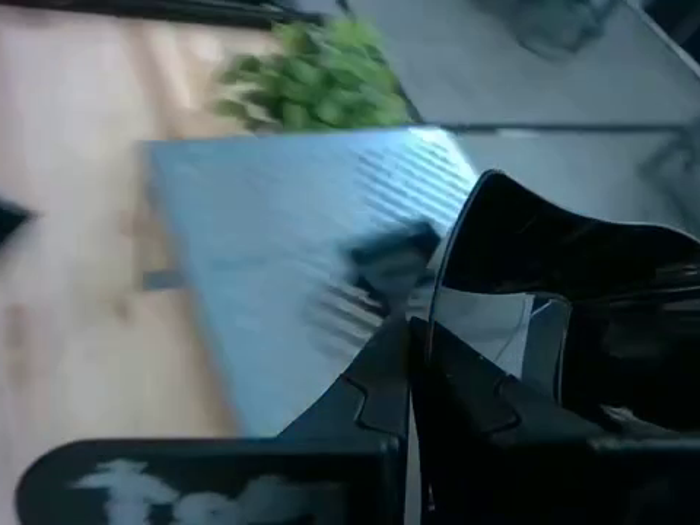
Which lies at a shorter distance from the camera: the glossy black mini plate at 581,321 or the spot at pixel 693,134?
the glossy black mini plate at 581,321
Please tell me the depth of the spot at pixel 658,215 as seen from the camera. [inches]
91.6 in
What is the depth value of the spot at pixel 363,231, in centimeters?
28.9 cm
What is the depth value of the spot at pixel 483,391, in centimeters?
6.8 cm
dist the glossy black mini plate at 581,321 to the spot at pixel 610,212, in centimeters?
234.7 cm
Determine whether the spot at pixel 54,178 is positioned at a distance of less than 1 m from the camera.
yes
